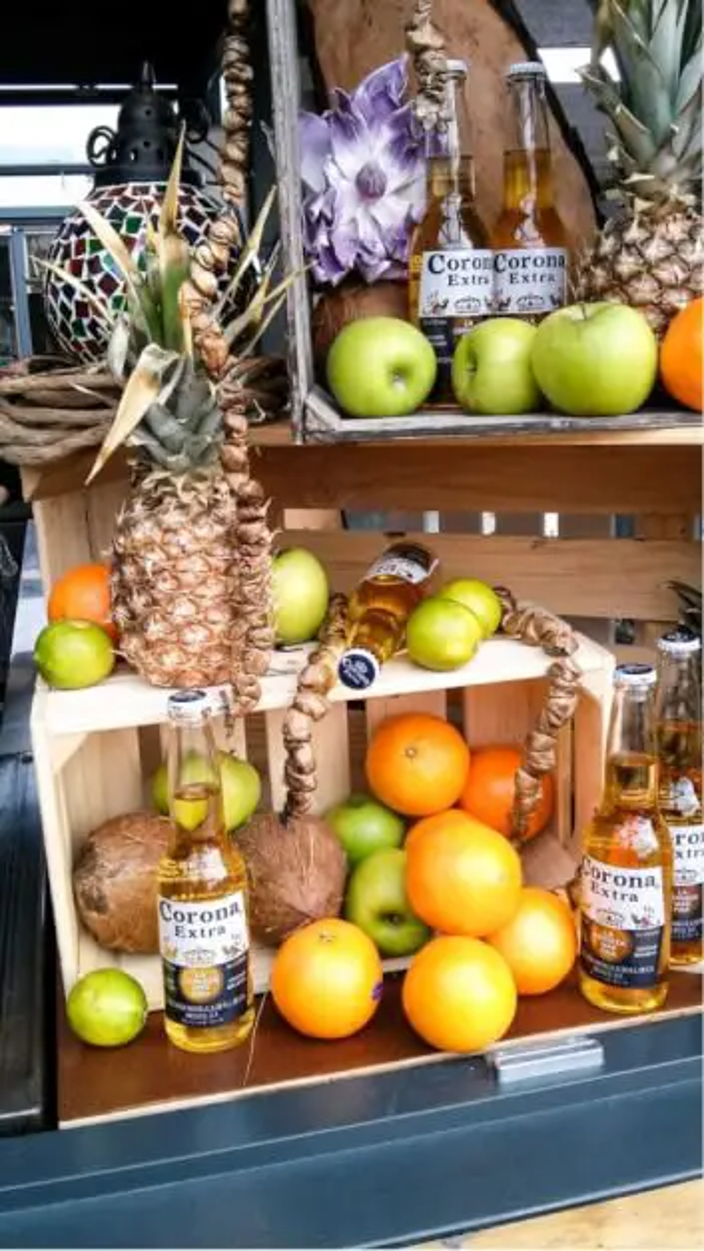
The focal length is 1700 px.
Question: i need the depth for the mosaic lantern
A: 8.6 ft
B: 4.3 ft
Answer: B

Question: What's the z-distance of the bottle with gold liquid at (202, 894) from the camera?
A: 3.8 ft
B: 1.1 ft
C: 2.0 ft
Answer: A

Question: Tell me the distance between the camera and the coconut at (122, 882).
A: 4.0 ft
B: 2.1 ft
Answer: A

